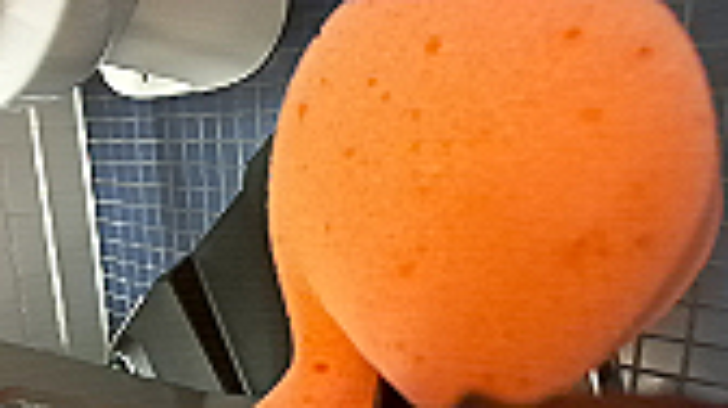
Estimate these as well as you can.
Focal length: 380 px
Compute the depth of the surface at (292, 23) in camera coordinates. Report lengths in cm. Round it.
65
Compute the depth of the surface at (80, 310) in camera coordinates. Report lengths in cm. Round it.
103
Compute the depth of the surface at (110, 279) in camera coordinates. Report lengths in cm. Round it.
105
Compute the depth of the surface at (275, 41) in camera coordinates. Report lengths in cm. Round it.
67
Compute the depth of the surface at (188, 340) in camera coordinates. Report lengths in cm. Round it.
49
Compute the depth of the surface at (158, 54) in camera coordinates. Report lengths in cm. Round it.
59
